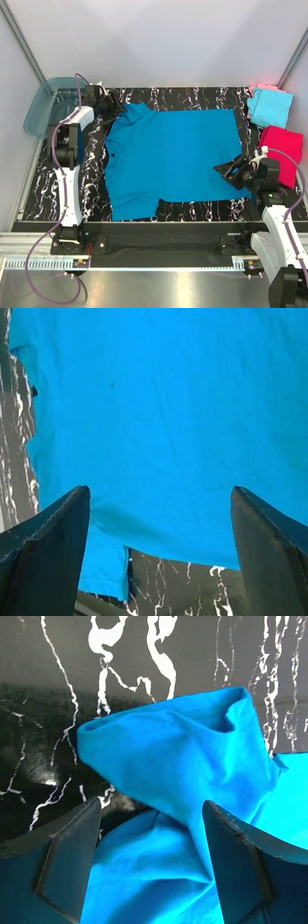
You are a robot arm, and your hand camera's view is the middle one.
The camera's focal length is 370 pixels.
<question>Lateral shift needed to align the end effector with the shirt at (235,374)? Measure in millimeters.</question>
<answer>51 millimeters right, more or less.</answer>
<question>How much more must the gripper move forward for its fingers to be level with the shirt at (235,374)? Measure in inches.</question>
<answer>The shirt at (235,374) is 4.5 inches ahead.</answer>
